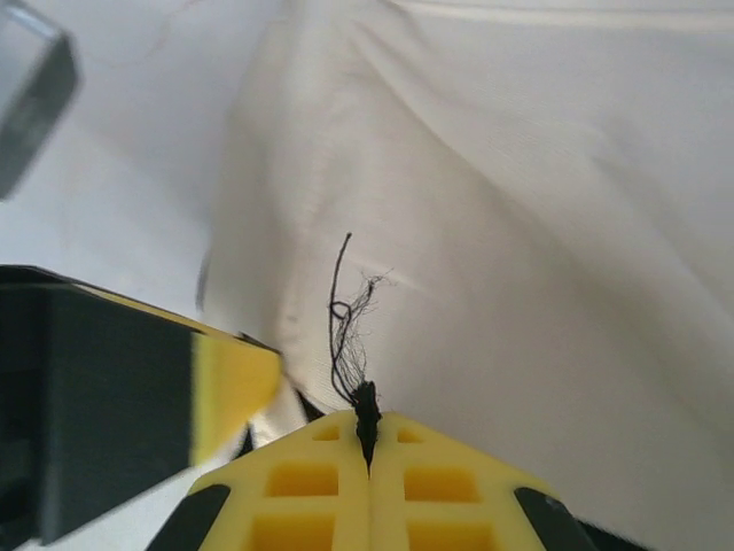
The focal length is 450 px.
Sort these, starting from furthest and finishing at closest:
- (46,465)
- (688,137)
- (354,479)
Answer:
1. (688,137)
2. (46,465)
3. (354,479)

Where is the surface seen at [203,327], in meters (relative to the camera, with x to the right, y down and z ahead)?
(-0.051, 0.017, 0.142)

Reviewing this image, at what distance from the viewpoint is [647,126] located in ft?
0.70

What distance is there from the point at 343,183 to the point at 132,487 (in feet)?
0.58

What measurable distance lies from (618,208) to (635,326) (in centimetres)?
5.6

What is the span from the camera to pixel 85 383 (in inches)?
4.17

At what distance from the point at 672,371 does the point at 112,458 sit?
0.22 metres

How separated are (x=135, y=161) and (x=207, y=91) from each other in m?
0.06

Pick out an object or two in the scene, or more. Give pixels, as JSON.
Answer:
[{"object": "frayed dark thread", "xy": [344, 333]}]

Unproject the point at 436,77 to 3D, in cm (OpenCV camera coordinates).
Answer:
(3.9, -10.5, 24.1)

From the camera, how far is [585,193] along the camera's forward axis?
214mm

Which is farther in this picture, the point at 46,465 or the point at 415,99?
the point at 415,99

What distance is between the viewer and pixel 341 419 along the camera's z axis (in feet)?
0.28

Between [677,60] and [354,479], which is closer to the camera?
[354,479]

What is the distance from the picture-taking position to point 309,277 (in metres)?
0.25

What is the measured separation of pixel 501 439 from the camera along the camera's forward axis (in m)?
0.21

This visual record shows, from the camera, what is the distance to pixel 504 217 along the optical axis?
0.23 metres

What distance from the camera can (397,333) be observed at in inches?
9.12
